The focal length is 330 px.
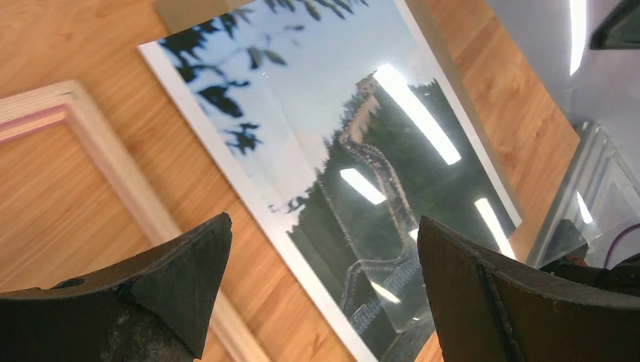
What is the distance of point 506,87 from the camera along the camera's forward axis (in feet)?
1.540

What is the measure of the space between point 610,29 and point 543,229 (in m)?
0.324

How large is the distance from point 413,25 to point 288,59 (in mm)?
180

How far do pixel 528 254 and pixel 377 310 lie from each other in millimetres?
261

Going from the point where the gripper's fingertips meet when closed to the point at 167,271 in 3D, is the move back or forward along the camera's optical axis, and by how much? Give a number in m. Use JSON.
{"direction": "back", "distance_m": 0.061}

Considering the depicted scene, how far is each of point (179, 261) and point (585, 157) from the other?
66.1 cm

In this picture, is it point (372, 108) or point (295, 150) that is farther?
point (372, 108)

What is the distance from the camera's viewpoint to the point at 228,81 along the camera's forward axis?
0.294m

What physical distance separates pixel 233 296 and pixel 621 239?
665mm

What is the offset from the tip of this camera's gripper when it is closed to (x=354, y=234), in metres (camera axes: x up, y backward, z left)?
(-0.034, -0.187, -0.031)

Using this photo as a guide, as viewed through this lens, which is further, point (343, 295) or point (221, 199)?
point (343, 295)

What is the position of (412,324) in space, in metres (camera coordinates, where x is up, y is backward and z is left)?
(-0.154, -0.356, -0.095)

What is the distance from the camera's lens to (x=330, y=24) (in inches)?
13.72

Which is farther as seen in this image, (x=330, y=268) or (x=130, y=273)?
(x=330, y=268)

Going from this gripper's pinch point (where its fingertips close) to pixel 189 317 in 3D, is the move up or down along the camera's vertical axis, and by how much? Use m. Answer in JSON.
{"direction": "down", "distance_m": 0.025}

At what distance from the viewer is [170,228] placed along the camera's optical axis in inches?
9.93

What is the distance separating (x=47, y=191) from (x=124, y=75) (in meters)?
0.105

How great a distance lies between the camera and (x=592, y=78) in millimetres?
523

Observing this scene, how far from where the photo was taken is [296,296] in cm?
30.7

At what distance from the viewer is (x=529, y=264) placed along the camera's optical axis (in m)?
0.455

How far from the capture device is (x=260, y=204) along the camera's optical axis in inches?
11.73

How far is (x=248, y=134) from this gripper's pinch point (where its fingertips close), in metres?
0.176

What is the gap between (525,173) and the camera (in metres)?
0.471

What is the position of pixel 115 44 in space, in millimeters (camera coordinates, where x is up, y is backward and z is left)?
(112, -260, 170)

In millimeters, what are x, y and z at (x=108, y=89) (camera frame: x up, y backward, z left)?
(75, -255, 172)

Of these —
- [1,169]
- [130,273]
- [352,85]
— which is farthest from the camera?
[352,85]

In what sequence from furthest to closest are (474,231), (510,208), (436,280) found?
(510,208)
(474,231)
(436,280)
